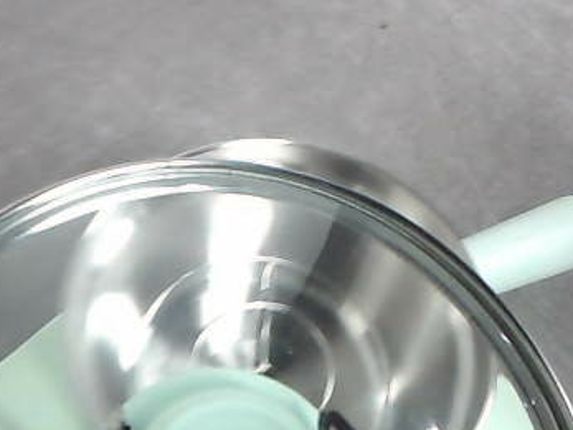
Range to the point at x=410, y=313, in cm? Around 17.6 cm.
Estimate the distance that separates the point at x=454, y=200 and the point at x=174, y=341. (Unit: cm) Around 33.1 cm.
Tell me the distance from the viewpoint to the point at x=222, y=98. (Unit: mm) Around 495 mm.
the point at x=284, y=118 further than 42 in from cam No.
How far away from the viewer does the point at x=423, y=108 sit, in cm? Around 51.5 cm.
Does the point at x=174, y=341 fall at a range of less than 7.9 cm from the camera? No.
